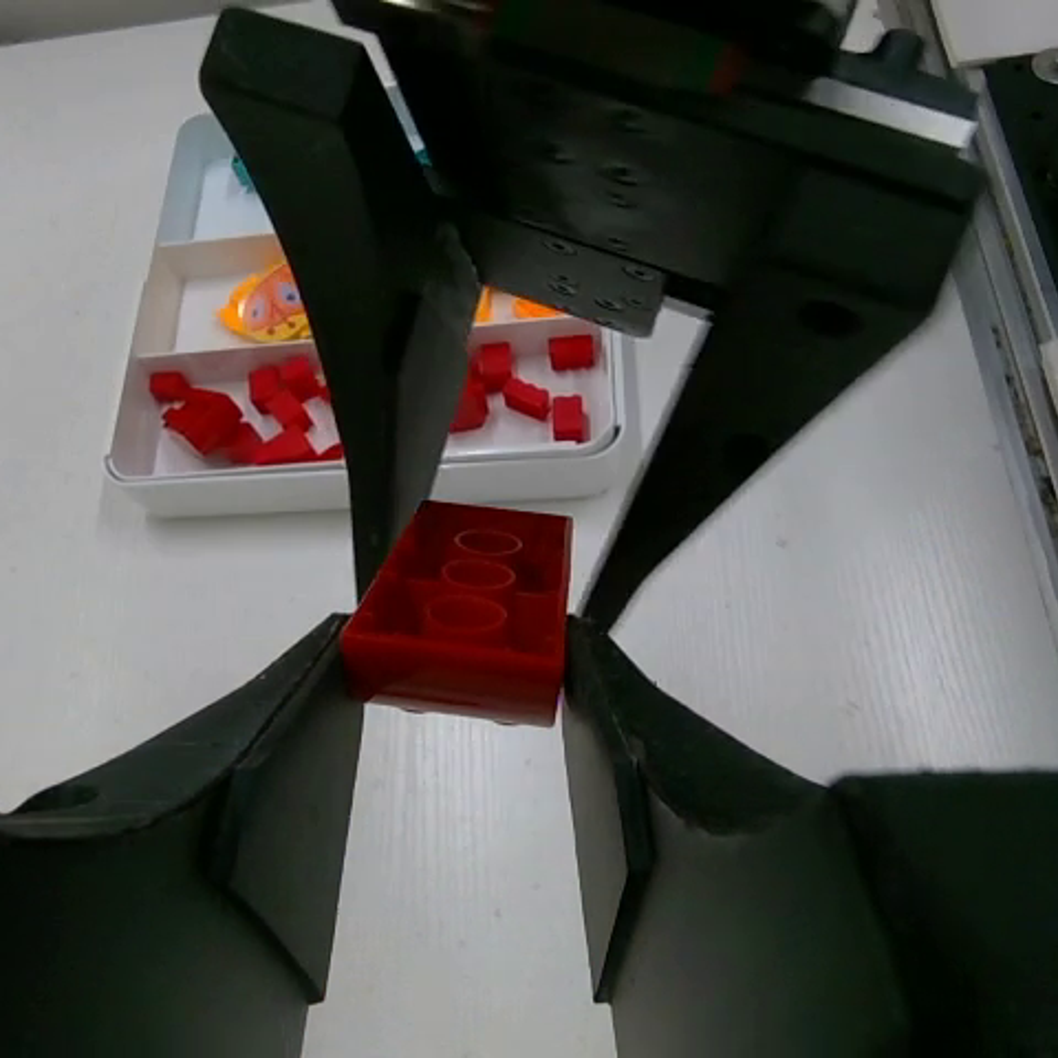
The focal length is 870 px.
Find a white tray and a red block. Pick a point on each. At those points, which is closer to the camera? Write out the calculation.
White tray: at (217, 241), depth ~ 51.2 cm
Red block: at (452, 629), depth ~ 12.7 cm
Compare the depths: 12.7 < 51.2
Answer: red block
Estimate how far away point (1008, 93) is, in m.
0.50
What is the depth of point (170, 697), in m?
0.44
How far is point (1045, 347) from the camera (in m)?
0.45
